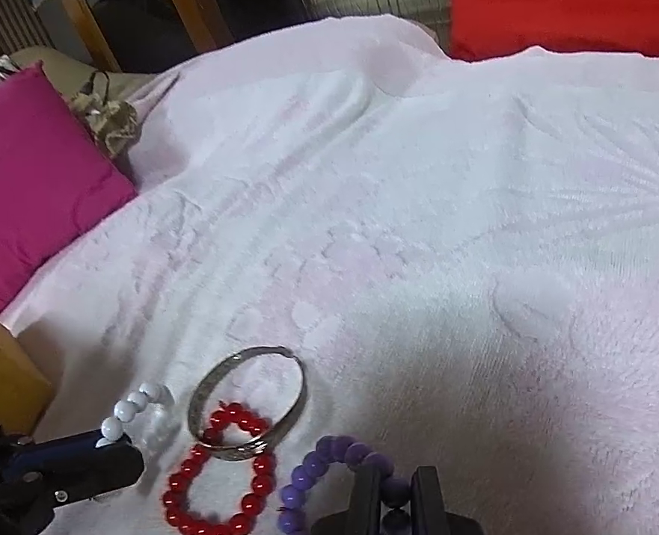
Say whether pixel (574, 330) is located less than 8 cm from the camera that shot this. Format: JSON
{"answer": false}

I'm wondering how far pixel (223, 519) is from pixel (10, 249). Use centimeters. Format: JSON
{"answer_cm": 52.4}

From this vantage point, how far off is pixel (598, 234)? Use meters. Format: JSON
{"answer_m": 0.199}

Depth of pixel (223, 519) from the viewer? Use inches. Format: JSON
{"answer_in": 6.5}

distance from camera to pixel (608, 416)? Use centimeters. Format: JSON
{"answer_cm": 13.4}

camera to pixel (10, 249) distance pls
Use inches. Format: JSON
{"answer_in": 19.8}

